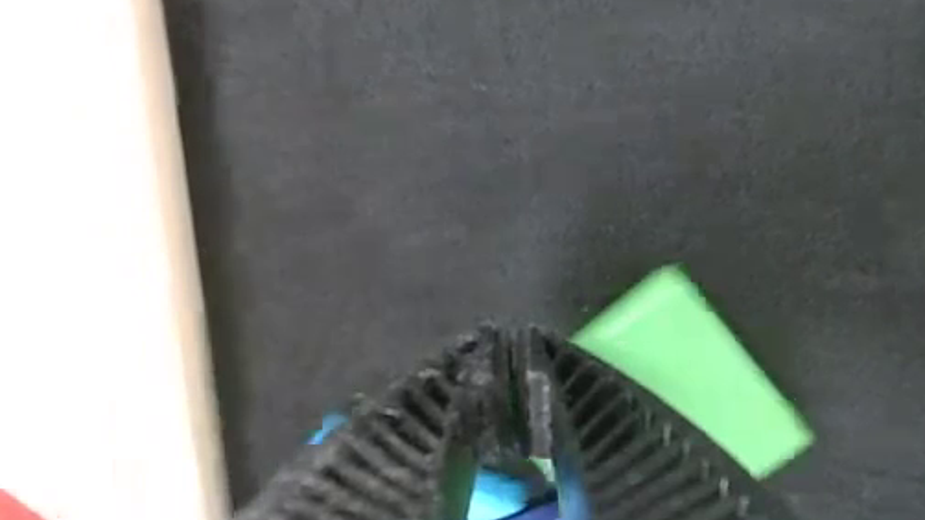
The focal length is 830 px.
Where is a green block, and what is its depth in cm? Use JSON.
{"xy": [658, 334], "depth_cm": 12.4}
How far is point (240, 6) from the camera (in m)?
0.125
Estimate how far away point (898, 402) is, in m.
0.136
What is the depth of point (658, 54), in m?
0.125
